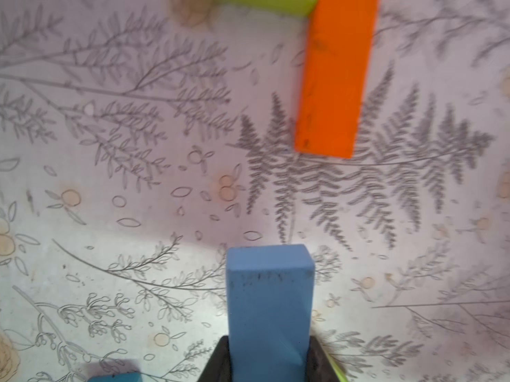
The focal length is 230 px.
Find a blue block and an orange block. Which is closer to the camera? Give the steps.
Blue block: at (268, 272), depth: about 7.2 cm
Orange block: at (342, 19), depth: about 10.1 cm
Depths: 7.2 < 10.1
Answer: blue block
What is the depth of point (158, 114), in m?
0.111
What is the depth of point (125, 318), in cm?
13.1
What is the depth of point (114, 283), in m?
0.126
